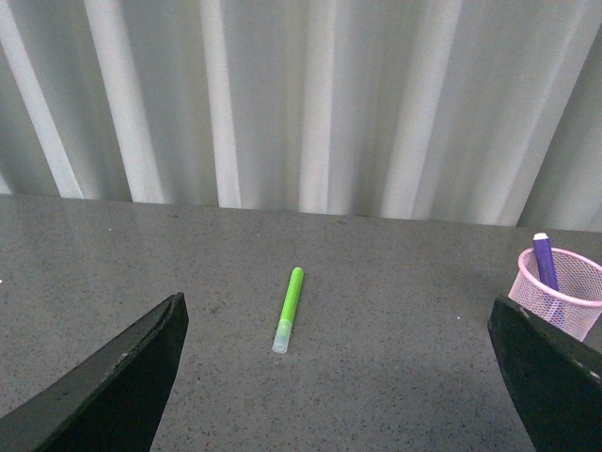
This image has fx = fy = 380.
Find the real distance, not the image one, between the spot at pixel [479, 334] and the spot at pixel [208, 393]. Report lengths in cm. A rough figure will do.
31 cm
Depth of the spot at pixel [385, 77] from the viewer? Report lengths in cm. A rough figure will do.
57 cm
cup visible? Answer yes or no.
yes
